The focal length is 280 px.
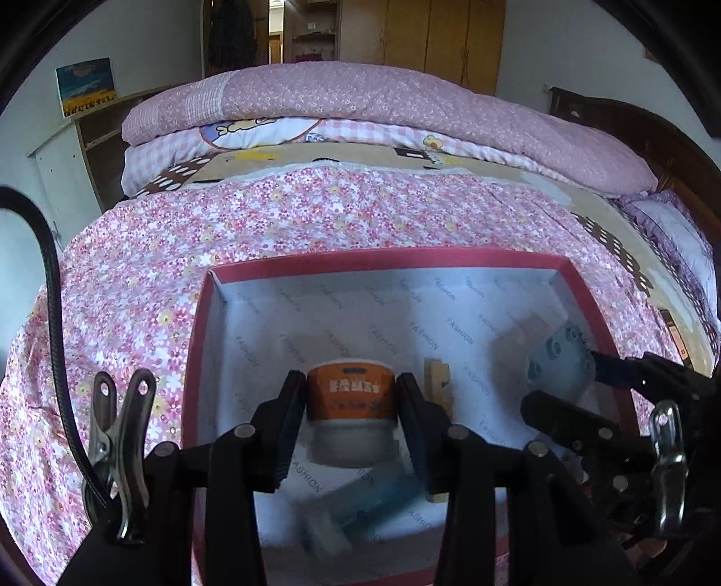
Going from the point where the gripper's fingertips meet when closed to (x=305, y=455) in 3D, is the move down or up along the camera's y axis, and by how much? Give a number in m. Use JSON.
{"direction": "down", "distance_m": 0.039}

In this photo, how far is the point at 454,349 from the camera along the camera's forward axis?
163 mm

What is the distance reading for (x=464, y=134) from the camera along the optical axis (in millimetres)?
518

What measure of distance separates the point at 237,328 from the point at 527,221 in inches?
15.18

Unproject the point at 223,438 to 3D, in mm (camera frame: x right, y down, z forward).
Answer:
(-39, 40, 72)

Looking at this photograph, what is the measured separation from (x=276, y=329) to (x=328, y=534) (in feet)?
0.39

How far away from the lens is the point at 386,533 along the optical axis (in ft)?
0.34

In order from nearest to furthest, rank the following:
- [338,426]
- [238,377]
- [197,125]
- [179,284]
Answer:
[338,426] → [238,377] → [179,284] → [197,125]

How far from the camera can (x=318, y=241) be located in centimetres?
23.8

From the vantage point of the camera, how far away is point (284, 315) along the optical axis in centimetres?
16.7

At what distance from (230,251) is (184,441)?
172 millimetres

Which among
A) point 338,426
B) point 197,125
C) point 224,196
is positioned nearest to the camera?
point 338,426

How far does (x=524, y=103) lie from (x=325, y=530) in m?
2.84

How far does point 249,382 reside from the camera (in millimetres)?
141

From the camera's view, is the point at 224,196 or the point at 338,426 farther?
the point at 224,196

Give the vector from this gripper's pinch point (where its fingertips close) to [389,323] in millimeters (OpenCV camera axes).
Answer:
(25, -25, 40)

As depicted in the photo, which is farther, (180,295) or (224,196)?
(224,196)

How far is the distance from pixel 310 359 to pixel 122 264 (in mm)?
246

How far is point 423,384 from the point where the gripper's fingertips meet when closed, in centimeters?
4.7

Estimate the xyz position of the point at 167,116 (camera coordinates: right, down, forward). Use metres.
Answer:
(-0.408, -0.432, 0.405)

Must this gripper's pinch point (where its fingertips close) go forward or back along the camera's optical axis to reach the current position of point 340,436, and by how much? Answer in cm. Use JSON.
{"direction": "back", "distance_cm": 3.4}

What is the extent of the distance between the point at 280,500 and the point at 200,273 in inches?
6.93

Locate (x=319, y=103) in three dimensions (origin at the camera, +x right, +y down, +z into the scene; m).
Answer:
(-0.062, -0.422, 0.452)

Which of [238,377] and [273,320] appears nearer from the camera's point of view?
[238,377]

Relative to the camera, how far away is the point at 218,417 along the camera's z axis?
5.02 inches

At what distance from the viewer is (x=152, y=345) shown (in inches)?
5.87

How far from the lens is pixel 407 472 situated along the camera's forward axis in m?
0.12
